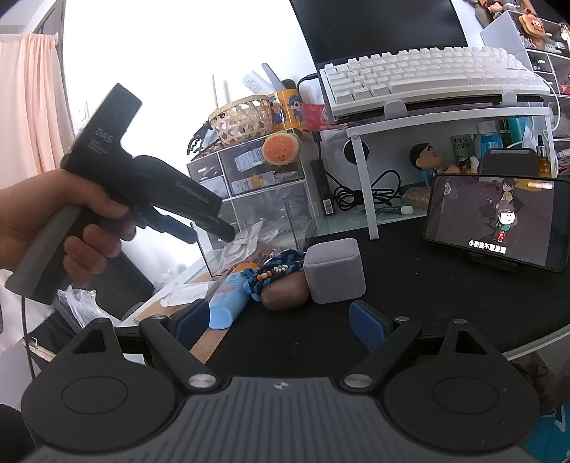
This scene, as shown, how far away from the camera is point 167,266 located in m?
0.78

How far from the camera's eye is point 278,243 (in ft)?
1.10

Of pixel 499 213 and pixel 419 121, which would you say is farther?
pixel 419 121

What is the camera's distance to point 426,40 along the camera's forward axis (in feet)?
1.16

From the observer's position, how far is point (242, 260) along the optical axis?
35.1cm

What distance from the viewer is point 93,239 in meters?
0.17

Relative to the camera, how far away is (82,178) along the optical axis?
15.3cm

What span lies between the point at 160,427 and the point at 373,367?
54 mm

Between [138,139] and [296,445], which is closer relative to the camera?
[296,445]

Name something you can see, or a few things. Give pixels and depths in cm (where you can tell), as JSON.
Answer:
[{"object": "blue braided cord", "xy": [278, 267]}, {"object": "grey box", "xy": [335, 271], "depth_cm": 21.4}]

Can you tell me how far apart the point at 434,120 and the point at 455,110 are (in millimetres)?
39

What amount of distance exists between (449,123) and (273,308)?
0.54 m

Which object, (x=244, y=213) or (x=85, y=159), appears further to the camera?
(x=244, y=213)

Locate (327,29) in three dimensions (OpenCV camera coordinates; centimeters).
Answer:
(9.1, -41.4, 39.1)

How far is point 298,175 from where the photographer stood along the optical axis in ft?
1.43

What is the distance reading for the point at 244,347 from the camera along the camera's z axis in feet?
0.65

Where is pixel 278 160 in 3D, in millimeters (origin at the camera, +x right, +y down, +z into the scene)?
(-5, -127, 406)

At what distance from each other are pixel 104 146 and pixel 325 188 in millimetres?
421
